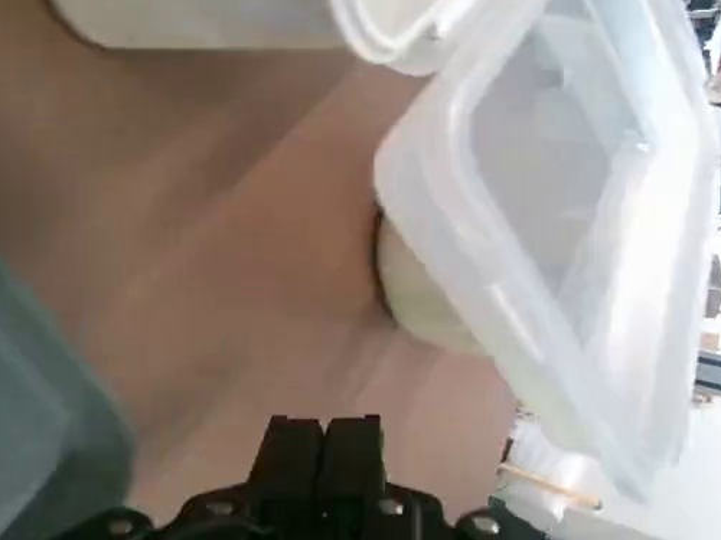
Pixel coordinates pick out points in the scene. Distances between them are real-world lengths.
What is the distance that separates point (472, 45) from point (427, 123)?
0.091 ft

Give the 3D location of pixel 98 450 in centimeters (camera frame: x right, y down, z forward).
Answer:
(-8.9, 6.1, 18.8)

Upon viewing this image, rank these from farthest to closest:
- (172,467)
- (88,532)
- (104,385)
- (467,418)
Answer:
1. (467,418)
2. (172,467)
3. (104,385)
4. (88,532)

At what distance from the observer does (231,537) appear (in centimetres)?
9.3

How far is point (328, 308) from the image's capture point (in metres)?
0.311

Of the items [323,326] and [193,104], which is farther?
[323,326]

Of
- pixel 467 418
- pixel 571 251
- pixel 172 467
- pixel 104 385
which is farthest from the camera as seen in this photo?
pixel 467 418

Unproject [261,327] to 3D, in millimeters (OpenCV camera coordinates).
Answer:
(-47, 27, 265)

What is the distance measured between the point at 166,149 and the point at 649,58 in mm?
279

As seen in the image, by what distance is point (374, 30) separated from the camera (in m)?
0.117

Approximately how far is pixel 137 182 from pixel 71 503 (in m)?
0.111

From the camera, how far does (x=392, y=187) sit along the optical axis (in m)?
0.148

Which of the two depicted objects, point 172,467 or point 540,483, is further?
point 540,483

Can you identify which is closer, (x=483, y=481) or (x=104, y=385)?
(x=104, y=385)

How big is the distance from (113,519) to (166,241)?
0.130 meters

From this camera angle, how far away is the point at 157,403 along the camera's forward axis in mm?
217

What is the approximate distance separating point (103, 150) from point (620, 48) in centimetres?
27.9

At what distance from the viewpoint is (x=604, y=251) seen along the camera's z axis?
11.13 inches

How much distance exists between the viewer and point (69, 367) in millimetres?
175

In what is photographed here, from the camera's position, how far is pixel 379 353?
37.1cm

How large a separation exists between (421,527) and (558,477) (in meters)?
3.364

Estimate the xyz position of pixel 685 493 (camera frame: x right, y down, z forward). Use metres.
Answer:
(1.966, 1.352, 3.344)

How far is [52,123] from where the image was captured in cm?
16.8
